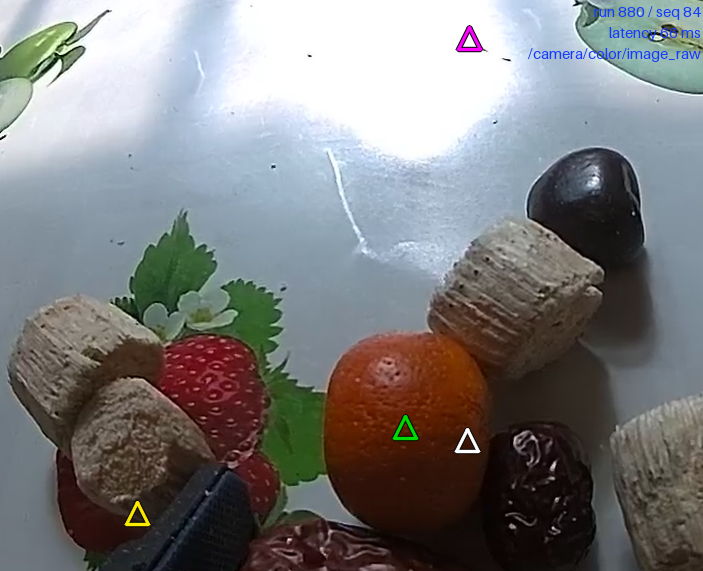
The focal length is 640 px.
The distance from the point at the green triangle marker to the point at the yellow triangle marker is 0.05 m.
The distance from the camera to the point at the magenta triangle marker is 0.18 m.
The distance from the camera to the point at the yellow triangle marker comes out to 0.11 m.
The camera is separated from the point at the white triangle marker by 0.09 m.
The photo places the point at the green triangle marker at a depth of 0.09 m.
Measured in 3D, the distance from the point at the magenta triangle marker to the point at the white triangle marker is 0.13 m.
